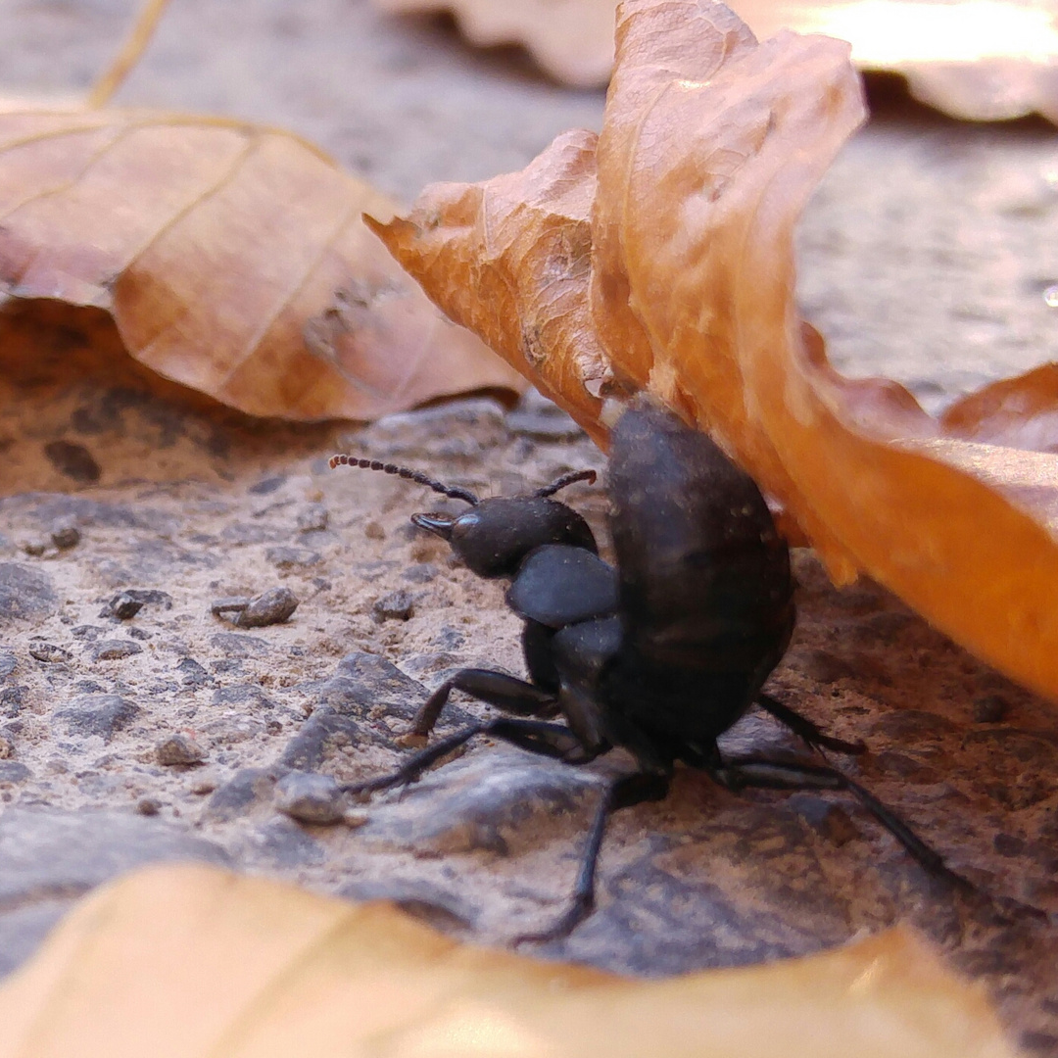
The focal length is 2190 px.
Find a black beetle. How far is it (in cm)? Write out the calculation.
Pixel: (637, 631)
Opposite edges: (353, 457), (966, 885)
Span in pixels = sqrt((966 - 353)^2 + (885 - 457)^2) = 748 px
Real span ≈ 3.1 cm
Depth = focal length * real span / span in pixels = 2190 * 3.1 / 748 = 9.1 cm
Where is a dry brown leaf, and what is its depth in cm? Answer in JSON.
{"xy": [416, 989], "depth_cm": 7.5}
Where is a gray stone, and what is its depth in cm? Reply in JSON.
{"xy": [60, 858], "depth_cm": 8.2}
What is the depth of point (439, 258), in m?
0.109
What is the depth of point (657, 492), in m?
0.088
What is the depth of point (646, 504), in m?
0.088
